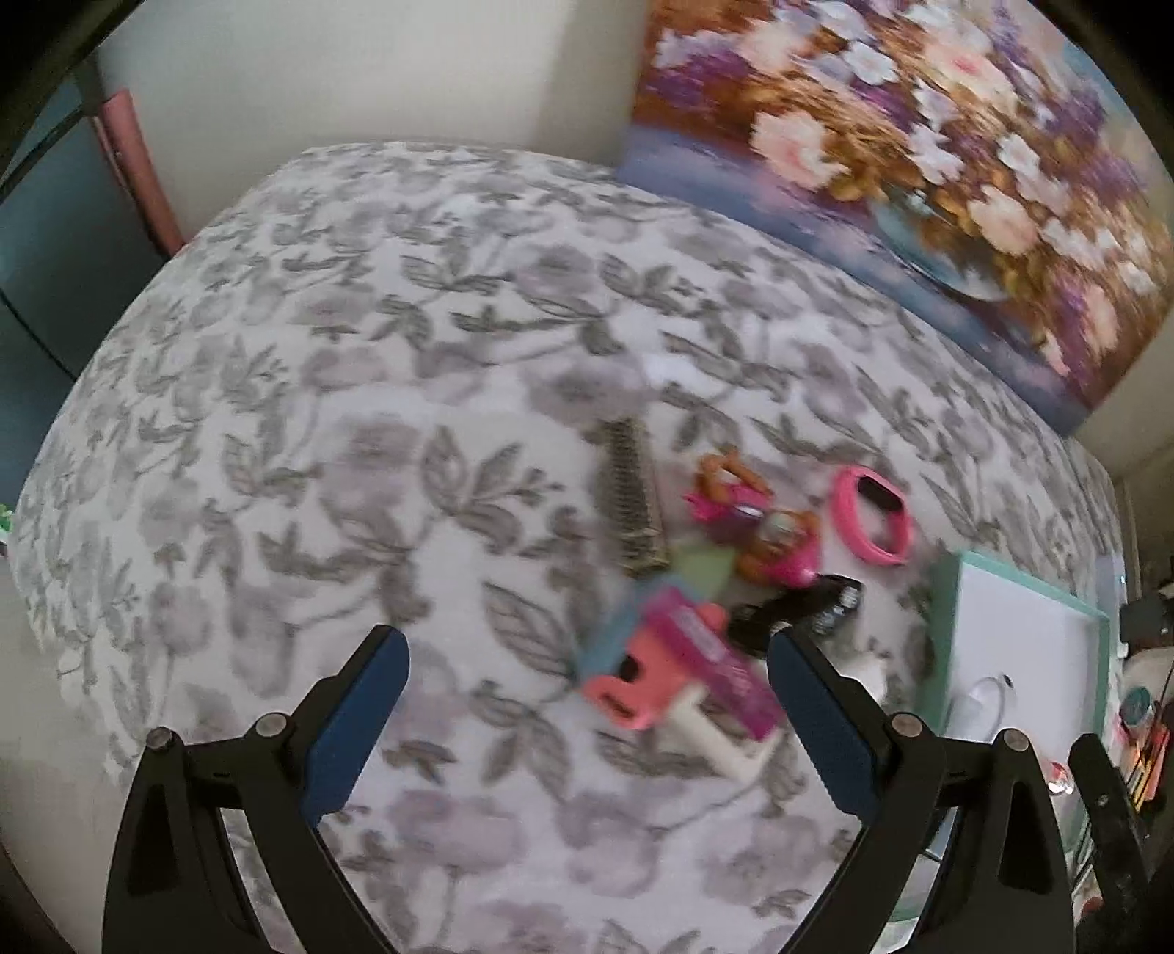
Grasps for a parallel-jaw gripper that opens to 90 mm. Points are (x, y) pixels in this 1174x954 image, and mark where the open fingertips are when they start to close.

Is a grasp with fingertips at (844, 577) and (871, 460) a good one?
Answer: Yes

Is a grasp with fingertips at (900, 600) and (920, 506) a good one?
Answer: No

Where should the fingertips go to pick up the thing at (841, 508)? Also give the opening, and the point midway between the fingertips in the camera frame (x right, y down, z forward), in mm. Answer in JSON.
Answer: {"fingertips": [[849, 582], [883, 467]], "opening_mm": 88, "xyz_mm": [171, 10, 233]}

